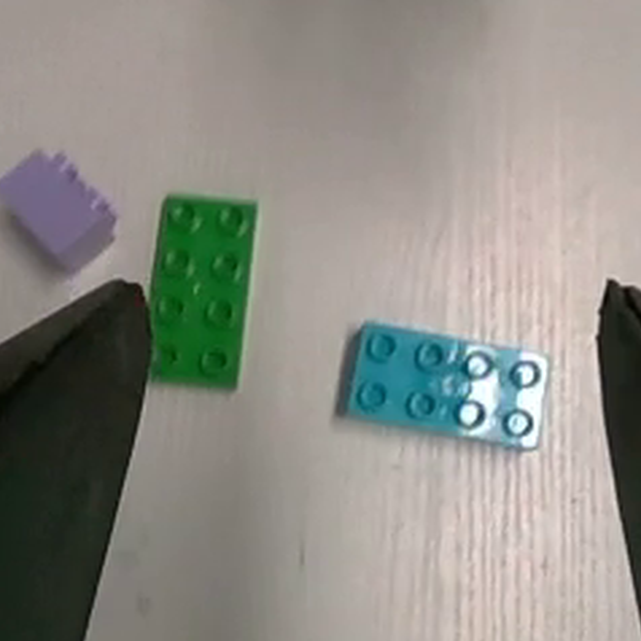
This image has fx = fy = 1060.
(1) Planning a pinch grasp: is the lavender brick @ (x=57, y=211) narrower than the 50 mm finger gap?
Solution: yes
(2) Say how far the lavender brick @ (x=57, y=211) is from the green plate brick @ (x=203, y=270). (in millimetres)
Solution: The distance separating the lavender brick @ (x=57, y=211) and the green plate brick @ (x=203, y=270) is roughly 52 mm.
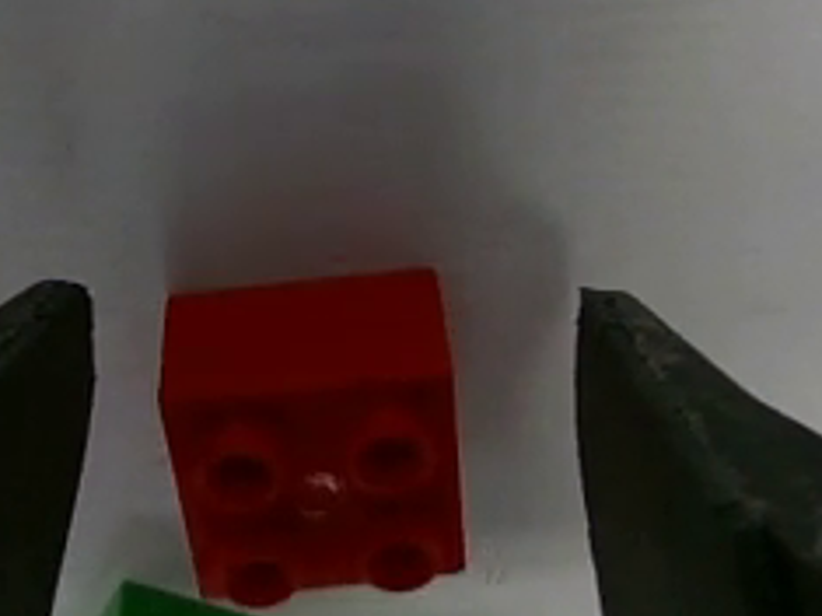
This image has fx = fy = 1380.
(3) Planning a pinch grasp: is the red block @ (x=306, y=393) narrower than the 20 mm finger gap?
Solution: no
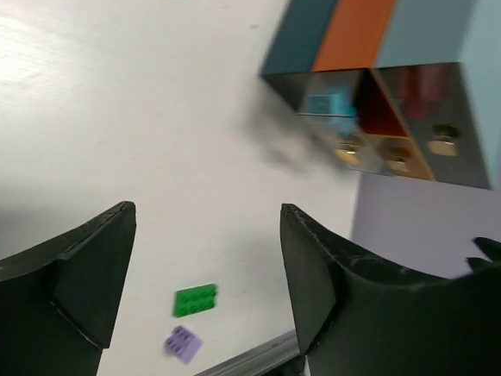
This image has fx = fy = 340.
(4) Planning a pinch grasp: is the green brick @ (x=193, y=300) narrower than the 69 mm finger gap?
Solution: yes
